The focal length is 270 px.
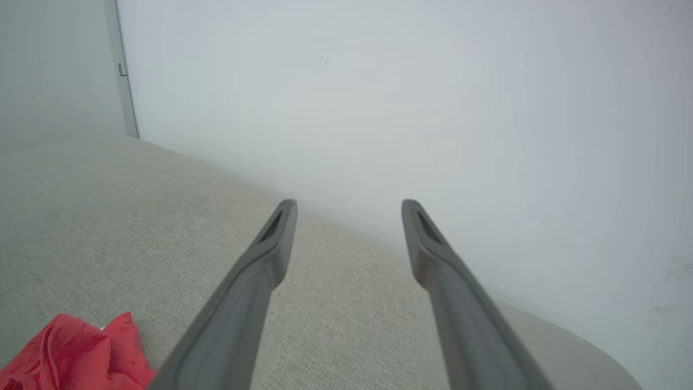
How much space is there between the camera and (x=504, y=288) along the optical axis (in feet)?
1.804

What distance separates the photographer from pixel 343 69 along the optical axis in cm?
53.1

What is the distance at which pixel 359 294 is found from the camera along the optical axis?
347mm

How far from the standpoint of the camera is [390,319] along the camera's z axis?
32.4cm

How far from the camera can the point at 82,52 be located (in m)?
0.689

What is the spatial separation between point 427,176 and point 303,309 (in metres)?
0.352

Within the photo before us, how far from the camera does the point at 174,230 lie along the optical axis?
37.7 centimetres

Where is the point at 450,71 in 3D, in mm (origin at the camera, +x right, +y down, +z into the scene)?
(183, -209, 456)

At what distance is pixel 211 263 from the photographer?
0.338 m

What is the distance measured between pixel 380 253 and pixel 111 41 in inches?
37.70

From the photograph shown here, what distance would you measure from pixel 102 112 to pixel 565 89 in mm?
1158

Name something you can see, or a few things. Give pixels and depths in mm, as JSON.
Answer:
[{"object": "jersey", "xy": [76, 352], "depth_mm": 195}, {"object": "pale wall", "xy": [433, 108], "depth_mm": 487}]

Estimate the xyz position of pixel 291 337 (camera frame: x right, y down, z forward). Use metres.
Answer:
(-0.055, 0.151, 0.275)

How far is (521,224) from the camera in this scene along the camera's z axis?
1.621 feet

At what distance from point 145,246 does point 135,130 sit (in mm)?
777

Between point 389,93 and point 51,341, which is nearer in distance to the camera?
point 51,341

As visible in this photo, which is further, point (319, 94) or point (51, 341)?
point (319, 94)

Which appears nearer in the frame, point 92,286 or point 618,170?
point 92,286
